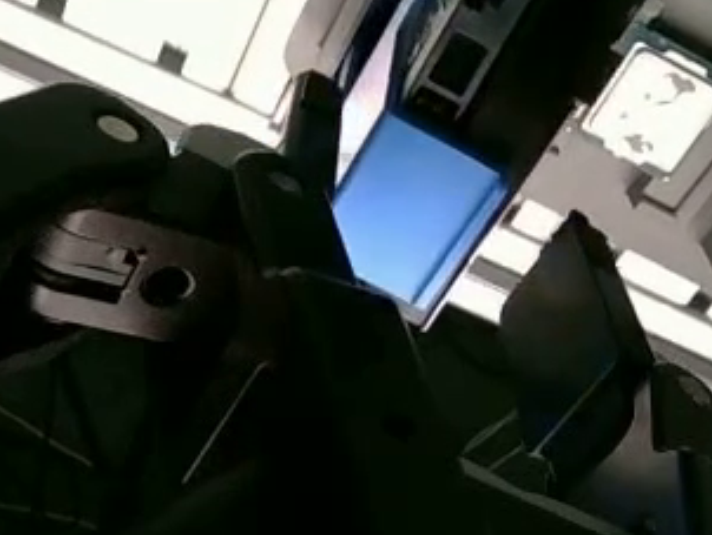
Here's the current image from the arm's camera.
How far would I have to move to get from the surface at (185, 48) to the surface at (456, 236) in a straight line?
18.0 cm

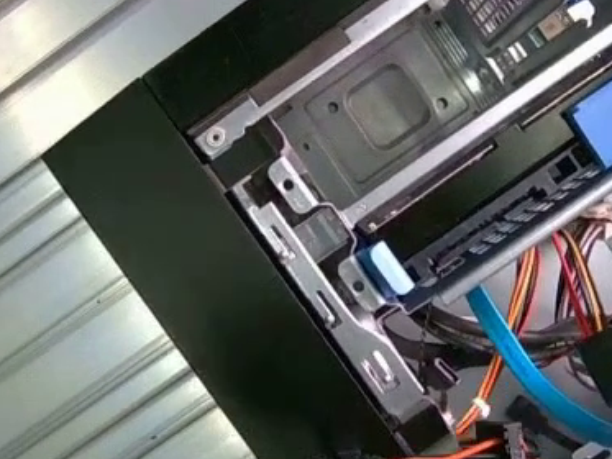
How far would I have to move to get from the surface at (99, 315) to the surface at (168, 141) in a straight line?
21.1 cm

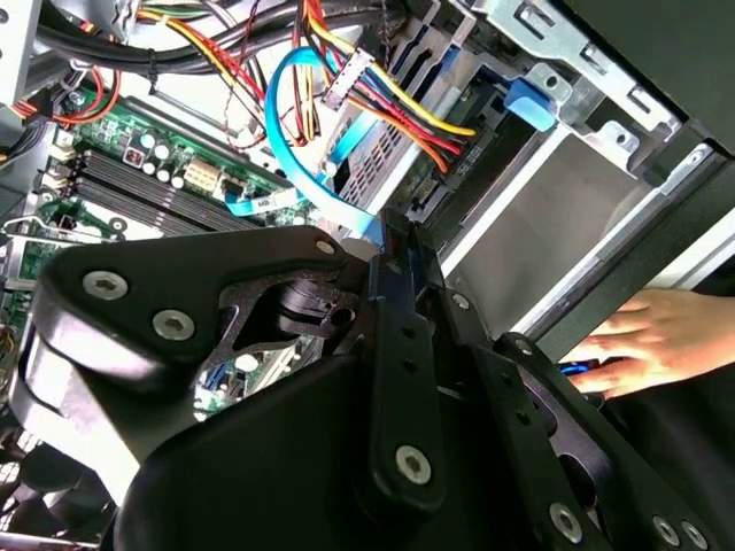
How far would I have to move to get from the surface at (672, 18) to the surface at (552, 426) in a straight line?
11.5 cm

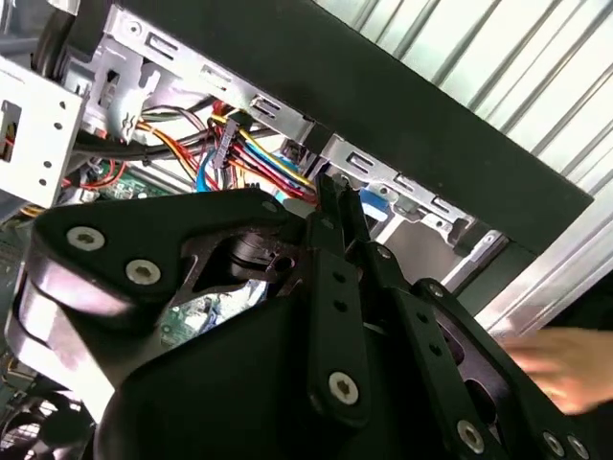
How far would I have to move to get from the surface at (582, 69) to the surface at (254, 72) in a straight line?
31.1 cm

